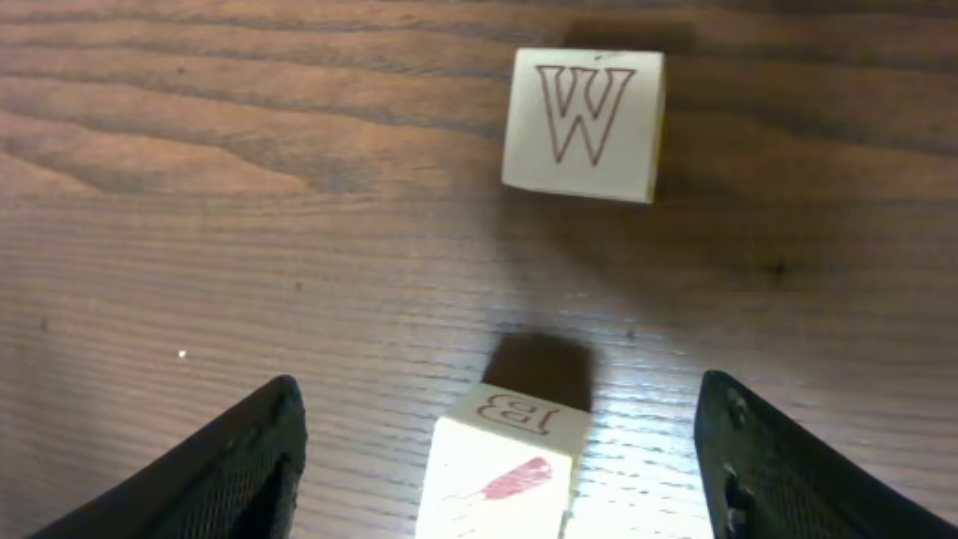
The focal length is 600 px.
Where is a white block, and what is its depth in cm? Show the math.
Location: (587, 92)
Opposite edges: (510, 112), (659, 128)
Apparent size = sqrt((659 - 510)**2 + (128 - 112)**2) = 150 px
Physical size ~ 3.1 cm
Depth = focal length * physical size / apparent size = 600 * 3.1 / 150 = 12.4 cm
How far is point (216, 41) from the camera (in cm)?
18.7
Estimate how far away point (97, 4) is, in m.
0.203
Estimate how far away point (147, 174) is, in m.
0.195
